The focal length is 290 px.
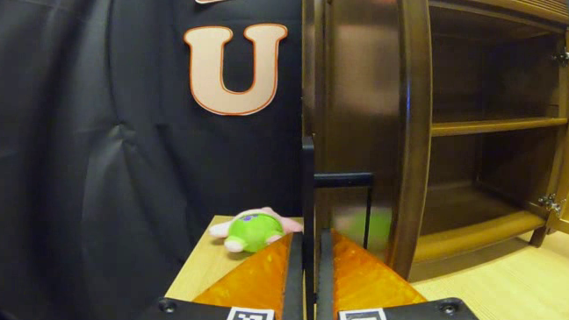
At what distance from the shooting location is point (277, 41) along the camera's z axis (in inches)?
29.39

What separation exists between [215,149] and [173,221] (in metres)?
0.360

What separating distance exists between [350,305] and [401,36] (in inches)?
5.67

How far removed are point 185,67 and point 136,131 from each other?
284mm

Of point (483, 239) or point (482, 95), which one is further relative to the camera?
point (482, 95)

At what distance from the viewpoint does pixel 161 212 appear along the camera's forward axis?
92.6 cm

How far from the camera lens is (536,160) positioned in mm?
486

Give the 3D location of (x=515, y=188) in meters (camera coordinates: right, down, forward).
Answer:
(0.623, 0.129, 0.582)

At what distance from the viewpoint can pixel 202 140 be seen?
0.878 meters

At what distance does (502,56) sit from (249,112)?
0.759 metres

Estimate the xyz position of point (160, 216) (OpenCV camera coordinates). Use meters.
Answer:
(-0.442, 0.249, 0.926)

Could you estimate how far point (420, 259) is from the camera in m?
0.490

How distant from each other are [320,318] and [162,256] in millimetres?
1030

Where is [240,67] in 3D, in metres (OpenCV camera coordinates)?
(-0.135, -0.302, 0.777)

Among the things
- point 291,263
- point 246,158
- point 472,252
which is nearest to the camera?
point 291,263

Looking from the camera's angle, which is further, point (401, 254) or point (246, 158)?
point (246, 158)

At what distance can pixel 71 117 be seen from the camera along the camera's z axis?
605 mm

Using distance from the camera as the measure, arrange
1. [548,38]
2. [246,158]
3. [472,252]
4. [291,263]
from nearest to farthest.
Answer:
[291,263]
[548,38]
[472,252]
[246,158]

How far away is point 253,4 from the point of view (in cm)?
72.2

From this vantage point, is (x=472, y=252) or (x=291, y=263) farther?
(x=472, y=252)

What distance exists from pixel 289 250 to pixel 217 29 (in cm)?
80.9

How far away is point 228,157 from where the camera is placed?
0.894m

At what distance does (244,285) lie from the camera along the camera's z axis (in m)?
0.100
